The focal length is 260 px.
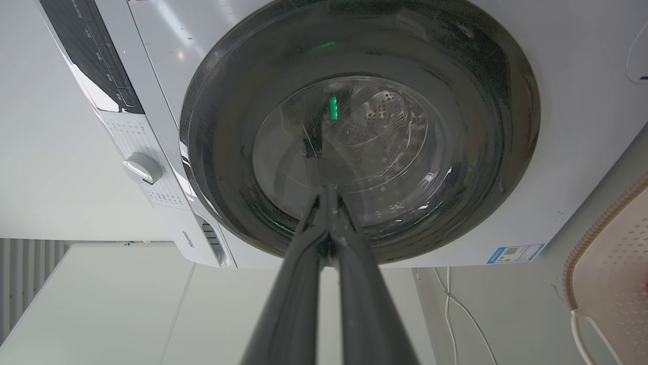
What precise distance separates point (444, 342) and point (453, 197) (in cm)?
102.8

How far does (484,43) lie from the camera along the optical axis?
272 mm

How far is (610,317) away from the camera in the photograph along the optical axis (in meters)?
0.371

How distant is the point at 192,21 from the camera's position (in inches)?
10.91

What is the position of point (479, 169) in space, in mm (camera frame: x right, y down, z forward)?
(227, -19, 376)

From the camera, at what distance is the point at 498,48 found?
0.280 metres

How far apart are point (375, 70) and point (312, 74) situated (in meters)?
0.070

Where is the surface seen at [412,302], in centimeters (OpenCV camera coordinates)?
(47.4, 63.8, 138.6)

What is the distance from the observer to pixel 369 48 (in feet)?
0.877

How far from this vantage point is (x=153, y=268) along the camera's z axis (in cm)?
133.2

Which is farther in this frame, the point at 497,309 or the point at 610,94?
the point at 497,309

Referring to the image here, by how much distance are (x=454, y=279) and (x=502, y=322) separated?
28.6 cm

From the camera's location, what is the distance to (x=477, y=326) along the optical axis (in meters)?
0.871

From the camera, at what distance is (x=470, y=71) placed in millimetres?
284

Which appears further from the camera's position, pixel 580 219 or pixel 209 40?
pixel 580 219

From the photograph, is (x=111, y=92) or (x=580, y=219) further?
(x=580, y=219)

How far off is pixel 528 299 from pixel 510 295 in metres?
0.070
